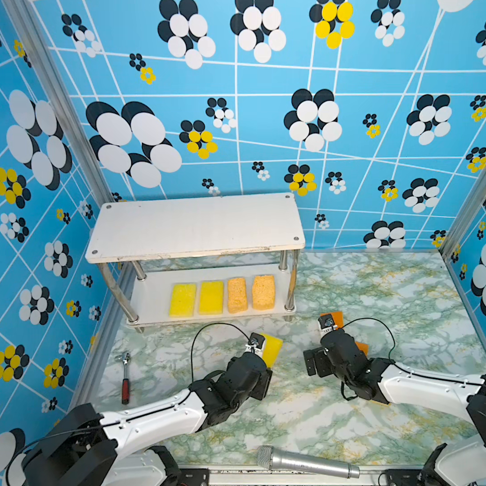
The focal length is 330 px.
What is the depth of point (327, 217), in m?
1.171
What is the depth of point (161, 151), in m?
0.974
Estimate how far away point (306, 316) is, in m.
1.045
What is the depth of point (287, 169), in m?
1.027
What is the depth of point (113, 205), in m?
0.852
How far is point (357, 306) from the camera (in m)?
1.077
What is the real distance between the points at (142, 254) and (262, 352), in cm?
35.3
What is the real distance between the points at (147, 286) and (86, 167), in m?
0.394
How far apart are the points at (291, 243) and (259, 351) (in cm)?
26.1
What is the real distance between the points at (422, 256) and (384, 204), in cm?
25.6
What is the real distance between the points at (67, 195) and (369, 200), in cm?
91.7
